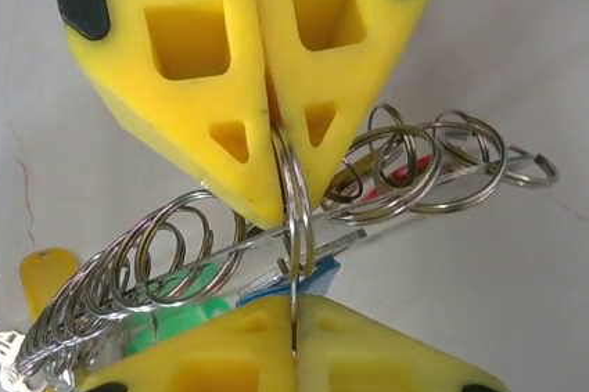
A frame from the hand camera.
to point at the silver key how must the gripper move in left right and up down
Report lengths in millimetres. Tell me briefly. That's 117 mm to the left and 104 mm down.
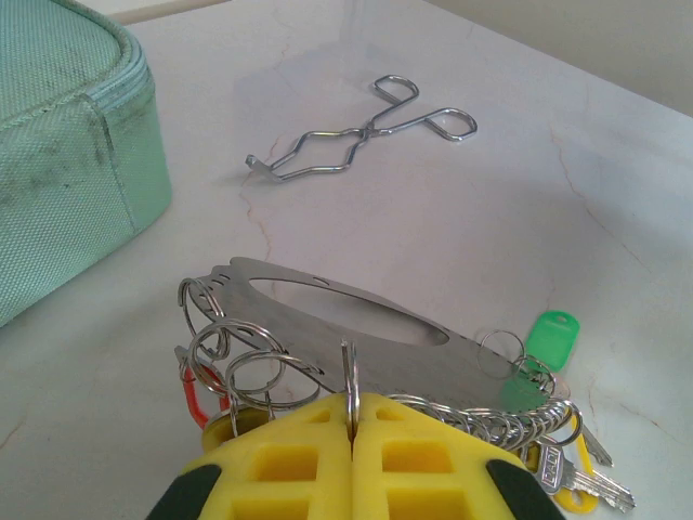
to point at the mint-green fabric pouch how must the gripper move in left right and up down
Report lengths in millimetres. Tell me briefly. That's 120 mm to the left and 20 mm up.
